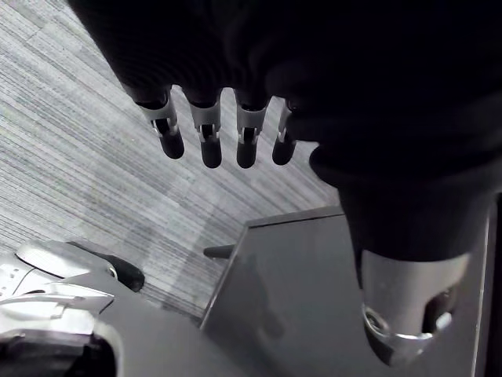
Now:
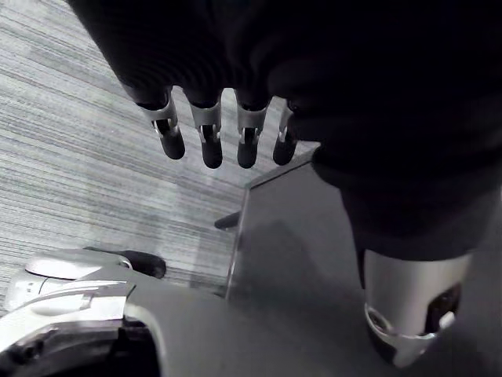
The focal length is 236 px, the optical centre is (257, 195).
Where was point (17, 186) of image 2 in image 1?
[25, 165]
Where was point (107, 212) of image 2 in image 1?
[104, 213]
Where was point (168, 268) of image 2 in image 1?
[145, 283]
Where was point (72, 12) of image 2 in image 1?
hidden
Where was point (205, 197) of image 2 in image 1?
[202, 221]
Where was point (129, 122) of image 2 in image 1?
[151, 134]
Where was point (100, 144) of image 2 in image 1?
[118, 149]
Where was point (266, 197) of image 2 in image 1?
[265, 239]
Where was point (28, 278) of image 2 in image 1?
[15, 263]
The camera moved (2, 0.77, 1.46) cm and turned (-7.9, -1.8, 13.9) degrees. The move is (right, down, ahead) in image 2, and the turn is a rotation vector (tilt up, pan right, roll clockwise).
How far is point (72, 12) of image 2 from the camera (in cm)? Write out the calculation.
Same point in image 1: hidden, so can't triangulate
Depth: about 53.5 cm
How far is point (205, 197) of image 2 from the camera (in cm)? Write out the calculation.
Same point in image 1: (202, 221)
Lens distortion: small
Without the rotation = (202, 221) rotated by (7.9, 1.8, -13.9) degrees = (214, 200)
Parallax in x = 214 - 205 = 9 px, too small to triangulate
Depth: about 61.4 cm
